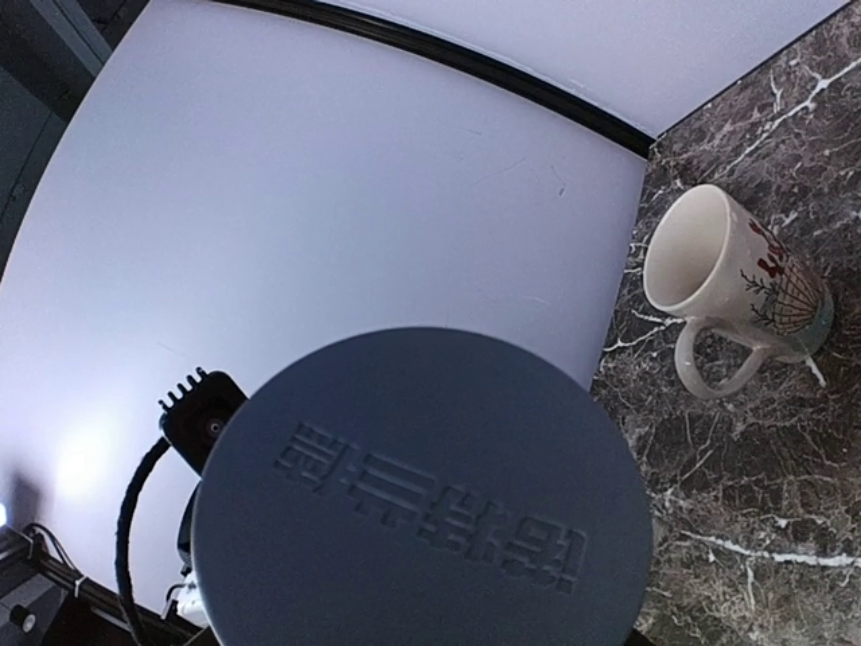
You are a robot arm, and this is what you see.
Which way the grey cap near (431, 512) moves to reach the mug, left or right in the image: right.
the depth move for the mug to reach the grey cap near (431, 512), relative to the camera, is closer
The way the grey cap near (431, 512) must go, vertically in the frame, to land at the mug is up.
